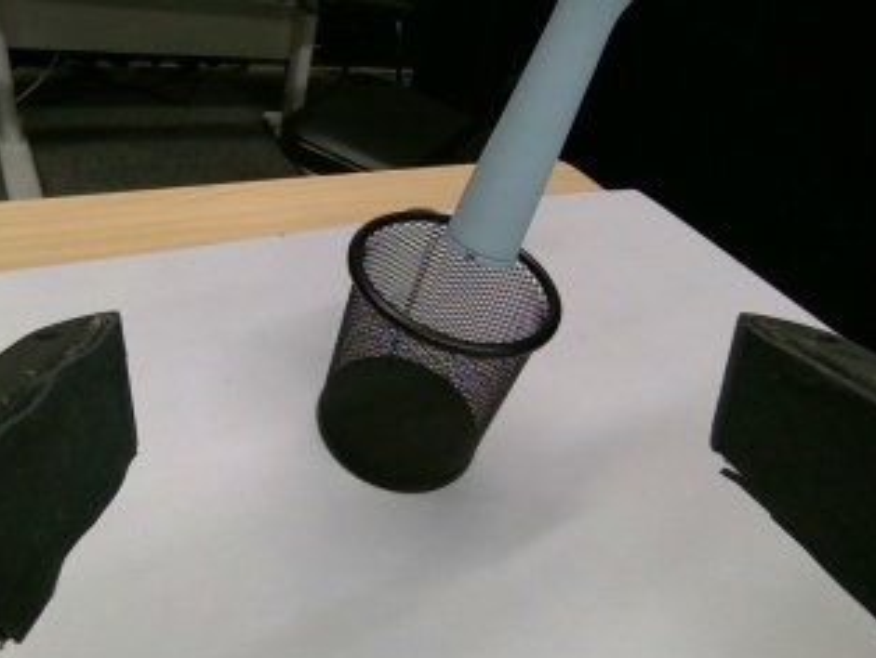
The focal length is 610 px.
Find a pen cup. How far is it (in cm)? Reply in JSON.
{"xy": [394, 416], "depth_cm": 25.2}
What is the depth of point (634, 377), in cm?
38.7
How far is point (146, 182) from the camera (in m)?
1.530
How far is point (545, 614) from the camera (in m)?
0.255
